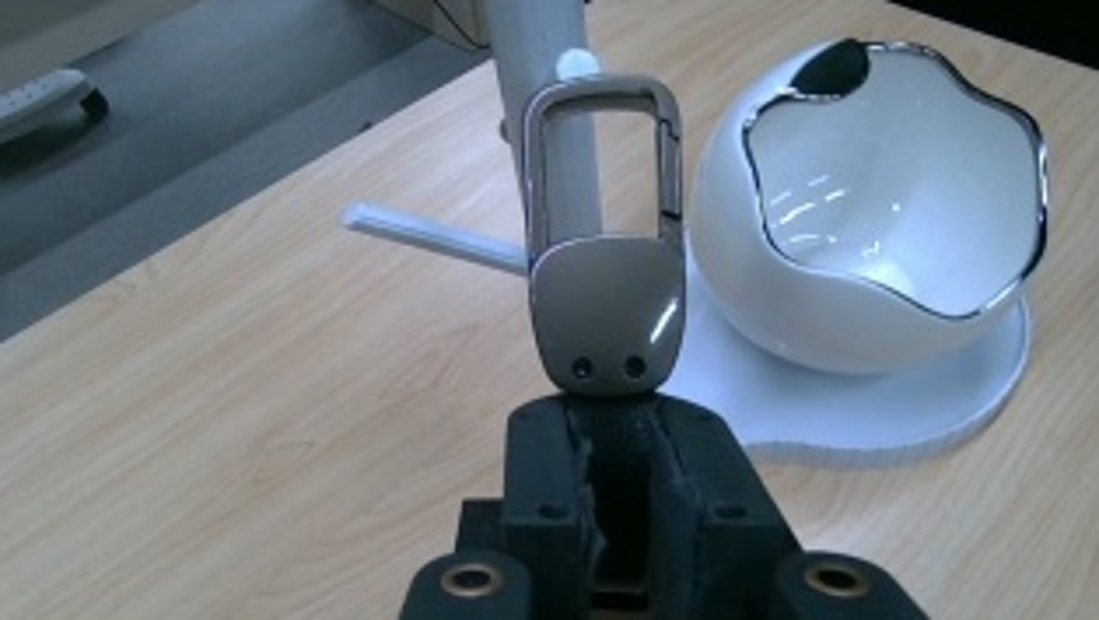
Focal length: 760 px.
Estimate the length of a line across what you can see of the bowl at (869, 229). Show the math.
True size ~ 12.2 cm
Opposite edges: (868, 43), (868, 373)
Size in the image = 373 - 43 = 330 px
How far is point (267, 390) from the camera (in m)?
0.373
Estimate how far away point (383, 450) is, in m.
0.344
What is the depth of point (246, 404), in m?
0.369
